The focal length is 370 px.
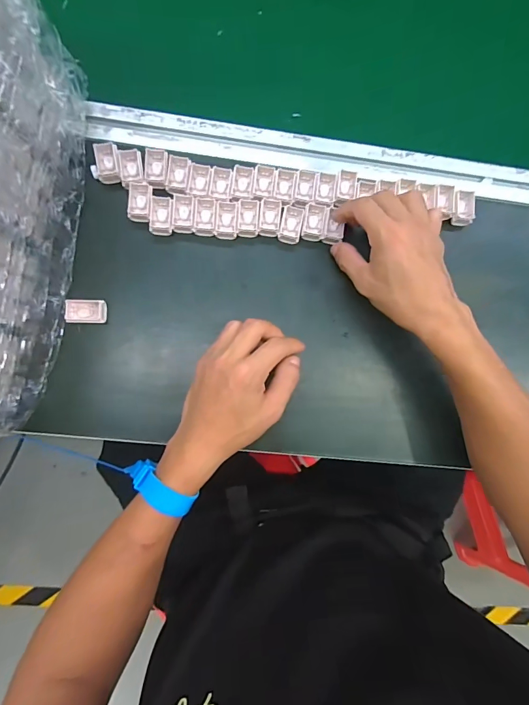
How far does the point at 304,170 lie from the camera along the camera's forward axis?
0.389 meters

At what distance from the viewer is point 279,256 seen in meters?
0.384

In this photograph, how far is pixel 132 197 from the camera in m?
0.369

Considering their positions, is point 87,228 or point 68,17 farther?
point 68,17

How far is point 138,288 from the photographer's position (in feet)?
1.204

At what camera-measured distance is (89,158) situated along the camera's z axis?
36.7 cm

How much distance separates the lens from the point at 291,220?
385 millimetres

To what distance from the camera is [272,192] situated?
1.261 feet

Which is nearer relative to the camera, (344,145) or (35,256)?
(35,256)

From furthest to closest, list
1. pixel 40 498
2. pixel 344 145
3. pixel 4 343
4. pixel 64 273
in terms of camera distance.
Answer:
pixel 40 498
pixel 344 145
pixel 64 273
pixel 4 343

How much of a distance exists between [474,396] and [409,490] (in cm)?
21.9

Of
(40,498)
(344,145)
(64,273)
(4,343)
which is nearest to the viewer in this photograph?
(4,343)

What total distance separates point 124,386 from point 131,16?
0.442 meters

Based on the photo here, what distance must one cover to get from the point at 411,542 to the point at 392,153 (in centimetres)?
46.1

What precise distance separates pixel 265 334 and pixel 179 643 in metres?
0.286

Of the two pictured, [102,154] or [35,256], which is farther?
[102,154]

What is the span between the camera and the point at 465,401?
0.334 m

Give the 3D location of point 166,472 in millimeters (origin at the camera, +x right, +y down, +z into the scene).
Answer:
(-85, 103, 319)

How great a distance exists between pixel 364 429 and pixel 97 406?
267mm

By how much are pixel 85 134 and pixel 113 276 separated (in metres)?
0.151

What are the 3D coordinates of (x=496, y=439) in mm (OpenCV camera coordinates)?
(199, 75, 320)

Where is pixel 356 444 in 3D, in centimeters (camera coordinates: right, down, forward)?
(9.2, 9.2, 37.0)

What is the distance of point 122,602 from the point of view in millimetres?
296
